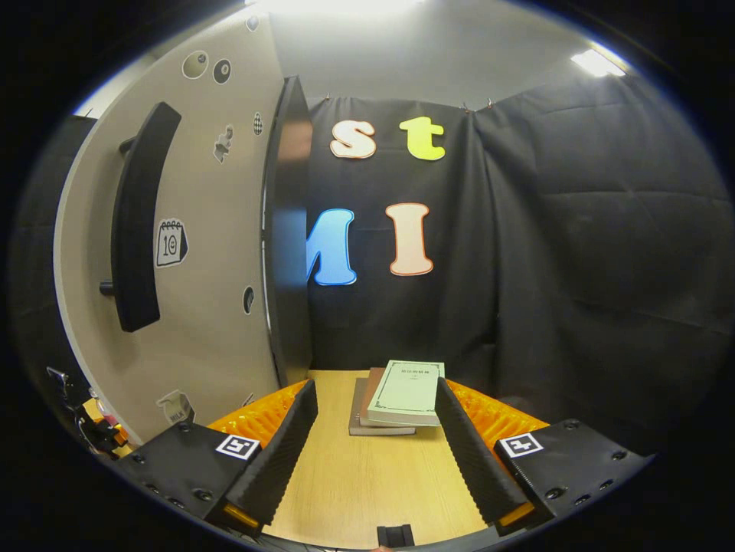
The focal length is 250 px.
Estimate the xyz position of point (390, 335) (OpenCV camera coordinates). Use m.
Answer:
(0.080, 0.231, 0.817)

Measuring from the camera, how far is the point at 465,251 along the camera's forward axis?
76.0 centimetres

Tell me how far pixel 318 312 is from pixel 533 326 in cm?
70.4

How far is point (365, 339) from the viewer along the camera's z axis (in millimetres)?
823

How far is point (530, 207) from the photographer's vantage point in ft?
2.048

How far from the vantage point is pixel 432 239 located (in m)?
0.794

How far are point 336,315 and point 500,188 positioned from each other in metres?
0.754

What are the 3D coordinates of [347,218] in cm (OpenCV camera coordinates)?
(-6.9, -21.8, 80.3)

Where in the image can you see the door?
[205, 253]

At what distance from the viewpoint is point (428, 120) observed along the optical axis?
2.587ft

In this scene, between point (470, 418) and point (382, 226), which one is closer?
point (470, 418)

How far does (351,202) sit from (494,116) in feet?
2.346

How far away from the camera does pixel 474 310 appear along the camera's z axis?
0.749m

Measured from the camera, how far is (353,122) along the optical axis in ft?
2.589

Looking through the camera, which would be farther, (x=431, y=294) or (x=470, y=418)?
(x=431, y=294)

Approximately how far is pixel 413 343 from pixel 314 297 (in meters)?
0.383

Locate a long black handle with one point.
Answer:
[136, 221]

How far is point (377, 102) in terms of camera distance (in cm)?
79.2
